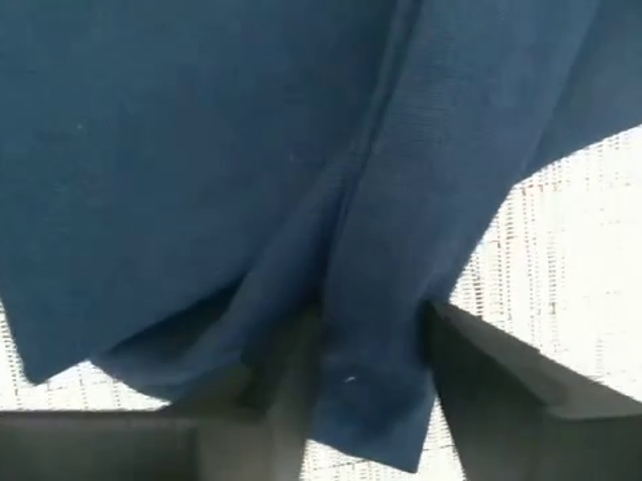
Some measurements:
What is the depth value of the spot at pixel (569,127)?
1) 1.4 inches 2) 2.5 inches 3) 4.3 inches 4) 7.4 inches
Answer: 3) 4.3 inches
What is the distance between the camera and the spot at pixel (425,356)?
1) 6.2 inches 2) 2.8 inches 3) 4.1 inches
Answer: 3) 4.1 inches
I need to know which of the spot at pixel (455,71) and the spot at pixel (543,298) is farther from the camera.
1) the spot at pixel (455,71) 2) the spot at pixel (543,298)
Answer: 2) the spot at pixel (543,298)
Find the depth of the spot at pixel (127,263).
1) 4.2 inches 2) 1.6 inches 3) 2.6 inches 4) 7.0 inches
Answer: 1) 4.2 inches
Find the distance between the spot at pixel (155,317) and the camera.
1) 2.5 inches 2) 12.8 inches 3) 4.3 inches 4) 7.4 inches
Answer: 3) 4.3 inches
Judging from the image, how far is the spot at pixel (569,127) from the spot at pixel (127,263)?
1) 10.0 inches 2) 2.1 inches 3) 22.0 inches 4) 4.6 inches
Answer: 4) 4.6 inches
I'd like to know the distance between the spot at pixel (425,356) and the spot at pixel (455,71).
1) 1.3 inches 2) 2.6 inches
Answer: 2) 2.6 inches
The spot at pixel (543,298) to the spot at pixel (183,167), how far?
1) 1.5 inches 2) 2.4 inches 3) 4.1 inches
Answer: 3) 4.1 inches
